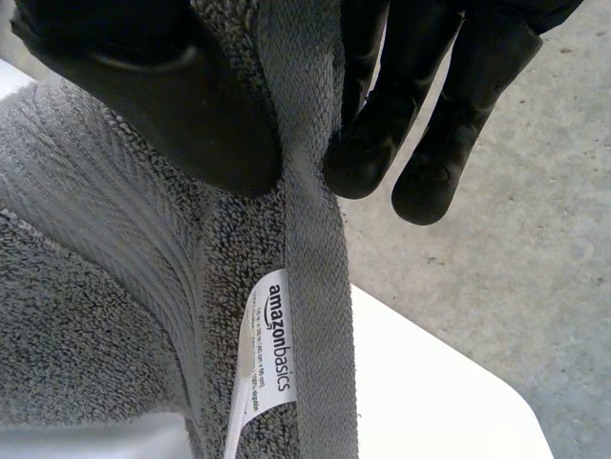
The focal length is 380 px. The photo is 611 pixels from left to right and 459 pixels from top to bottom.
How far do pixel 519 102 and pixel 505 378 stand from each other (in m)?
0.422

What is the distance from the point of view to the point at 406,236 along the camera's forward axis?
601mm

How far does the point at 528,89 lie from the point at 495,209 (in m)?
0.171

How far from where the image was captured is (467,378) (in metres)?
0.547

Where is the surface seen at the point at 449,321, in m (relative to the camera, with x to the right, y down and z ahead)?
(0.238, 0.154, 0.606)

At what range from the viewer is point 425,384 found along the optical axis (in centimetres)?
47.8

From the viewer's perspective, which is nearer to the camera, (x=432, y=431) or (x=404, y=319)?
(x=432, y=431)

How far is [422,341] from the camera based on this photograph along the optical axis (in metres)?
0.581

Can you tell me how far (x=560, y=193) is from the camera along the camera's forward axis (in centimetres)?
52.5

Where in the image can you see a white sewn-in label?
[272,349]

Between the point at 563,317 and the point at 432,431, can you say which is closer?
the point at 432,431

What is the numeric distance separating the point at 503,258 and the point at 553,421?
27.6cm

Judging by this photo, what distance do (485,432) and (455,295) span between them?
0.201 metres

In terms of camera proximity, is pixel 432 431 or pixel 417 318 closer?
pixel 432 431

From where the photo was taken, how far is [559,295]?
55.0 centimetres

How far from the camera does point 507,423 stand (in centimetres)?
49.6

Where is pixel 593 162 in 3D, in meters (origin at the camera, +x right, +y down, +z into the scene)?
(0.396, -0.087, 0.506)

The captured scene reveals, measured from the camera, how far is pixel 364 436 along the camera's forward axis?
35.4cm
